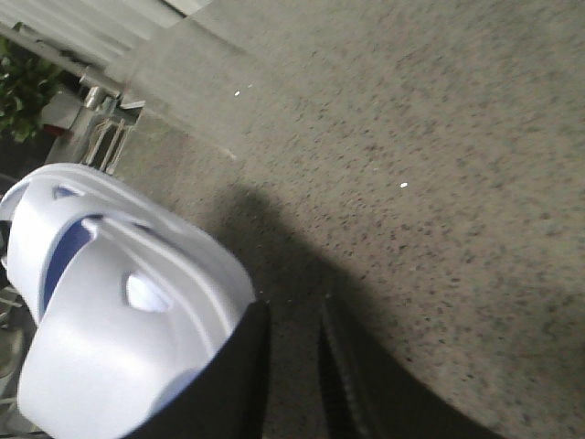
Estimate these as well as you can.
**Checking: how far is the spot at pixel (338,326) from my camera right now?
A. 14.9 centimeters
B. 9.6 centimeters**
B

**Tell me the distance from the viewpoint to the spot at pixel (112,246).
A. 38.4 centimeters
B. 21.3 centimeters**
B

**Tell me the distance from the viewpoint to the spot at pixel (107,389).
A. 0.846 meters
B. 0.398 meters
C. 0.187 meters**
C

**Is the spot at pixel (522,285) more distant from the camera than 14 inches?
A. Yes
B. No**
B

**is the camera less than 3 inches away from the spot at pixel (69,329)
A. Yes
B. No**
B

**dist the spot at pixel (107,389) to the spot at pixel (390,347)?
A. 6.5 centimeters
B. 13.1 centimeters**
B

